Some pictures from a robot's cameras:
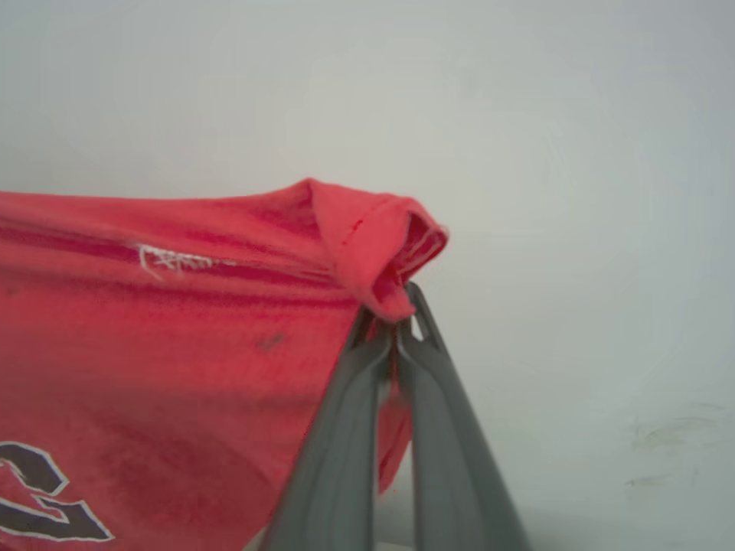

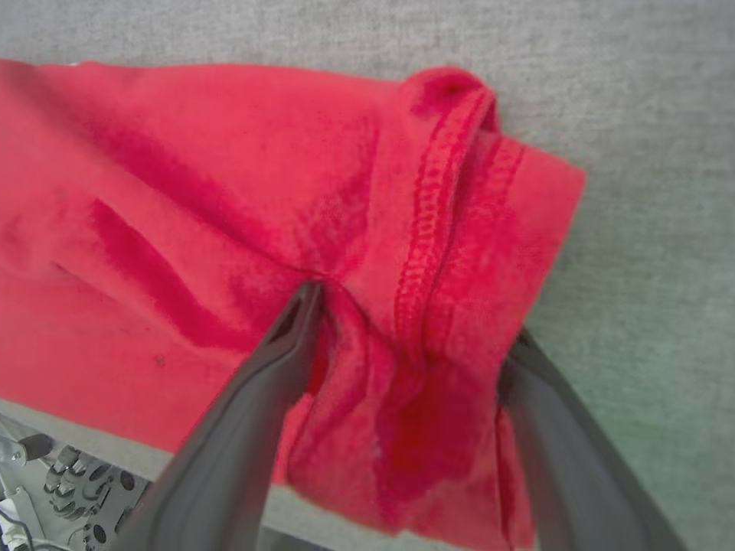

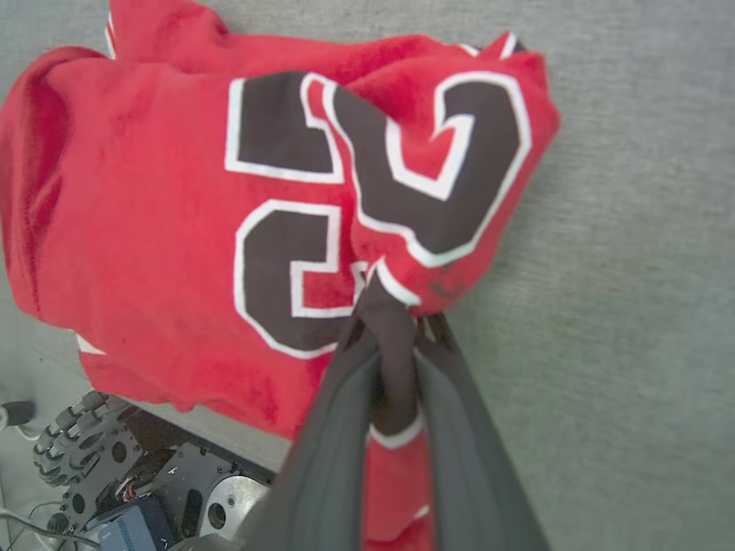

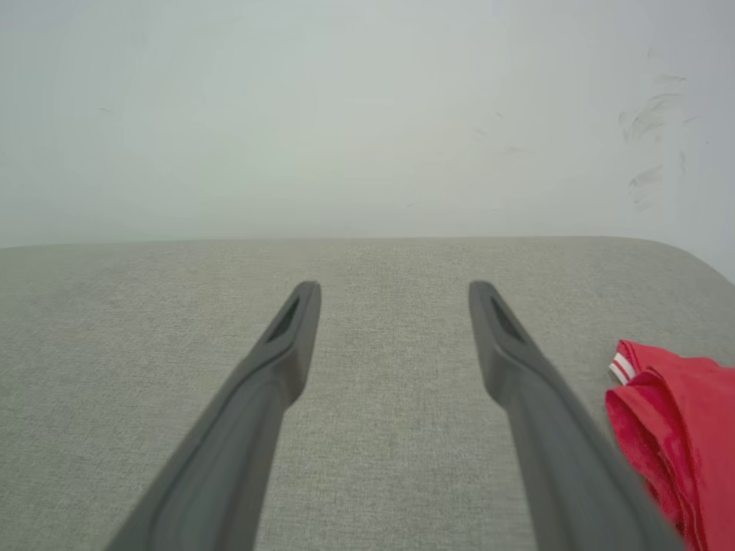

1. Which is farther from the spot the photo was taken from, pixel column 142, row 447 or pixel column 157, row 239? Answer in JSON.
{"result": "pixel column 157, row 239"}
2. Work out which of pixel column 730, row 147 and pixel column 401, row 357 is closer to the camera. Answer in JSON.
{"result": "pixel column 401, row 357"}
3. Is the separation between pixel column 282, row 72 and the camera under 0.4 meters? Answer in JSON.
{"result": false}
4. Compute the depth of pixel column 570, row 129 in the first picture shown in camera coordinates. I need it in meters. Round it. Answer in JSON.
{"result_m": 0.32}
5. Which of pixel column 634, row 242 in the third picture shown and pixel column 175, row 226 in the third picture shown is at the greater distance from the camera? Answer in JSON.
{"result": "pixel column 175, row 226 in the third picture shown"}
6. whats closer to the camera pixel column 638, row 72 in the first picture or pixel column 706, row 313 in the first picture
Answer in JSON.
{"result": "pixel column 638, row 72 in the first picture"}
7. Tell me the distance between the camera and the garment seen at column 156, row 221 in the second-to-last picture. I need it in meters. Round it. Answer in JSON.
{"result_m": 0.13}
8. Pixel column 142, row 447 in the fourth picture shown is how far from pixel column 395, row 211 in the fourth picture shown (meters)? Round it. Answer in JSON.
{"result_m": 0.50}
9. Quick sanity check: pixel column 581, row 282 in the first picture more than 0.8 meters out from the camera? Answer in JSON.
{"result": false}
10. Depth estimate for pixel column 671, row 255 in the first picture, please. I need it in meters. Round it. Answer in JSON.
{"result_m": 0.34}
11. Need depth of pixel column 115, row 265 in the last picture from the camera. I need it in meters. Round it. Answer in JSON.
{"result_m": 0.48}
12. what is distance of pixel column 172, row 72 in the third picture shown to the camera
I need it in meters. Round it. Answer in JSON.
{"result_m": 0.13}
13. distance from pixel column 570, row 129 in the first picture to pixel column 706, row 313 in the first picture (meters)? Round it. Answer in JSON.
{"result_m": 0.24}
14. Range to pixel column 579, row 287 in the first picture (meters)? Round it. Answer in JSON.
{"result_m": 0.37}
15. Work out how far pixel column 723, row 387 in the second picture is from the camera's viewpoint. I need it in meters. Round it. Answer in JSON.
{"result_m": 0.08}
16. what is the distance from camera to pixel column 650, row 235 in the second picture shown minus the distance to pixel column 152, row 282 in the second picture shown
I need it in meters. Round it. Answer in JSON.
{"result_m": -0.05}
